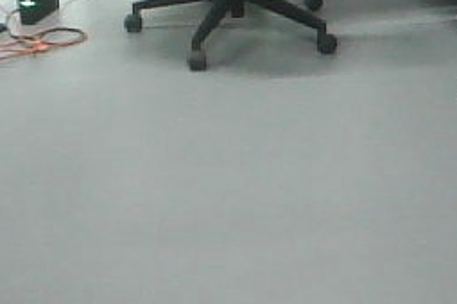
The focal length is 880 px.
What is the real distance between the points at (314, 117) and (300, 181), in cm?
39.8
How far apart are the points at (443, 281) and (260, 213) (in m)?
0.418
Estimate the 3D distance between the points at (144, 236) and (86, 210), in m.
0.160
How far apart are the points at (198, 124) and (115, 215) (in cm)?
46.8
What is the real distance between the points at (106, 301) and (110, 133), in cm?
68.2
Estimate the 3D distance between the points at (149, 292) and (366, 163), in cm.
65.4
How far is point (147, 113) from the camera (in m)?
2.275
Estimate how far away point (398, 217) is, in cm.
179.4
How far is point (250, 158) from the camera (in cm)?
207.7
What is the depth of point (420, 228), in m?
1.764
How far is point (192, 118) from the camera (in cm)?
224.4
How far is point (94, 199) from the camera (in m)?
1.878
